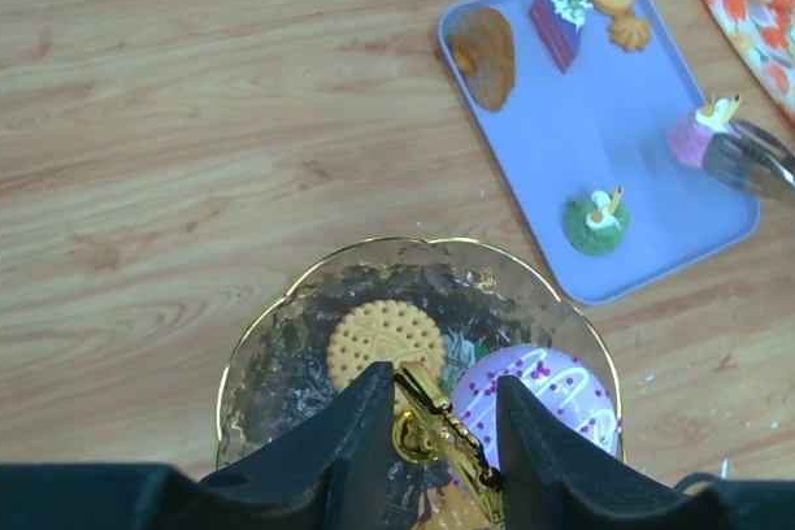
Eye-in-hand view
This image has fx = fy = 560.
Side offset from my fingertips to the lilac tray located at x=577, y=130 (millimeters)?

Looks like 114 millimetres to the right.

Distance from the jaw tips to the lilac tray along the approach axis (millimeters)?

The lilac tray: 385 millimetres.

